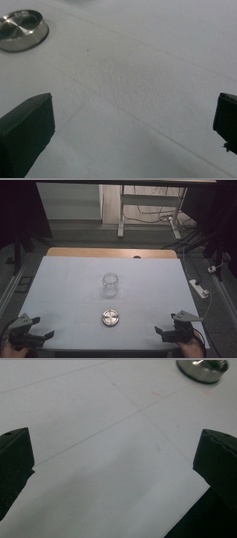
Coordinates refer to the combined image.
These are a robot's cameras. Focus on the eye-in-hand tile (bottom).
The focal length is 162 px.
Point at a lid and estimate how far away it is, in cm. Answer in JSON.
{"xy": [203, 368], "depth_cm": 23.0}
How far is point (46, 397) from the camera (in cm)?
17.5
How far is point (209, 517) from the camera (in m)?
0.142
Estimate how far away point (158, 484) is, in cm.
14.9
